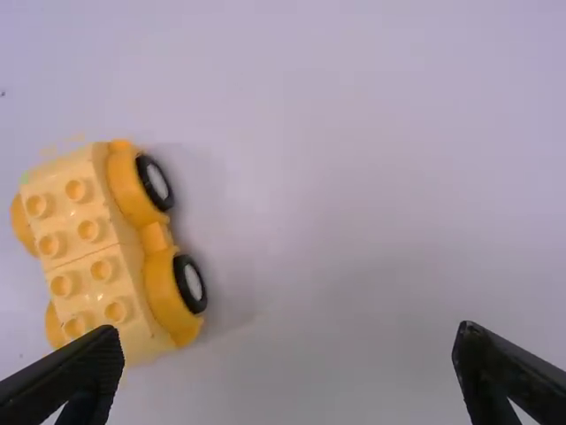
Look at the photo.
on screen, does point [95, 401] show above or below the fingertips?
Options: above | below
below

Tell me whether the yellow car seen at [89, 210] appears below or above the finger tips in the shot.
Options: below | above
above

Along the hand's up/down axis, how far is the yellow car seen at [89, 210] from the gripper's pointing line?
Up: 1.8 cm.

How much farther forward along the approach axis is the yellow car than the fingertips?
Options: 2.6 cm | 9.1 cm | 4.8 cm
4.8 cm

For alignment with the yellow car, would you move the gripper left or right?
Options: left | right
left

